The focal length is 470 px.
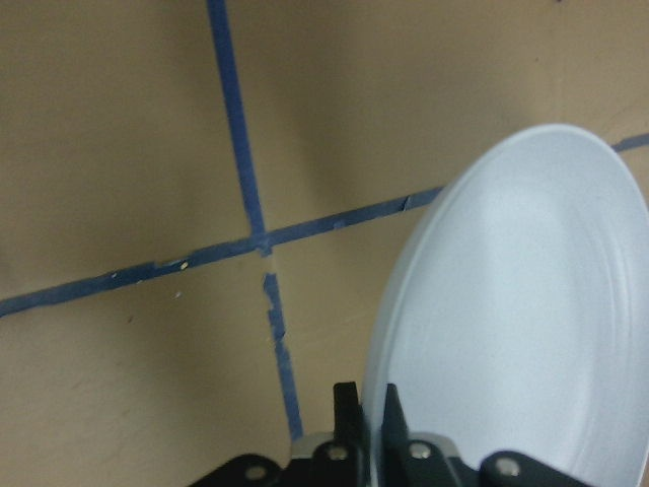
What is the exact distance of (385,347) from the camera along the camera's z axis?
13.9cm

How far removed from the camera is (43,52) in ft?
0.746

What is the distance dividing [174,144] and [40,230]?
3.28 inches

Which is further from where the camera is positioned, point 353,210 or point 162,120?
point 353,210

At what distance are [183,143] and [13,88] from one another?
0.082m

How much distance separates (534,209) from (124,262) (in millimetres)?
214

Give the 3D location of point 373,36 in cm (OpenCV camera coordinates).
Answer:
(2.8, -12.8, 28.8)

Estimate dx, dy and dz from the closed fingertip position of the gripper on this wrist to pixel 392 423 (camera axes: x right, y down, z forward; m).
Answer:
(0.006, -0.008, -0.030)

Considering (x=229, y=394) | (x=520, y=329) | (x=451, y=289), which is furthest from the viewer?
(x=229, y=394)

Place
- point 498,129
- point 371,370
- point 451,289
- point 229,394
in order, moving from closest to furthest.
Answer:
point 371,370 < point 451,289 < point 229,394 < point 498,129

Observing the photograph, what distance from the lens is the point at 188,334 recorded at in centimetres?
29.2

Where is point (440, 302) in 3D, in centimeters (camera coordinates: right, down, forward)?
(4.1, 2.1, 16.9)

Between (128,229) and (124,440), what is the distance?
0.135 meters

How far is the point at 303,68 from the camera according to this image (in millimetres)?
277

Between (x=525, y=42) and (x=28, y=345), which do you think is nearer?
(x=28, y=345)

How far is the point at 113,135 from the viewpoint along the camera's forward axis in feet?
0.814

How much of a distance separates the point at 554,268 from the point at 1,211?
26.4cm

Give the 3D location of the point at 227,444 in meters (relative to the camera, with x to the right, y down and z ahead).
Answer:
(-0.068, 0.137, 0.322)

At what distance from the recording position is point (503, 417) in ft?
0.641

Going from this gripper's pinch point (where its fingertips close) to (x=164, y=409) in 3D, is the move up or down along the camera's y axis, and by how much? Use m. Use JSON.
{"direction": "down", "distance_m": 0.047}

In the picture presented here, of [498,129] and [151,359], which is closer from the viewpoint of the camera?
[151,359]

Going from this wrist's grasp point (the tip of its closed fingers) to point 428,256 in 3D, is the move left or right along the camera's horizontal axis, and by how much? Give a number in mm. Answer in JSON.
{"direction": "right", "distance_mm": 22}

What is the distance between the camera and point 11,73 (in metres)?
0.225

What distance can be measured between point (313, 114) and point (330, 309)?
0.431ft

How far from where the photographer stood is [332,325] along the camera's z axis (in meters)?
0.330

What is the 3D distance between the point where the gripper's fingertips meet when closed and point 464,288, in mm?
58

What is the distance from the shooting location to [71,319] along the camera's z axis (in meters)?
0.263
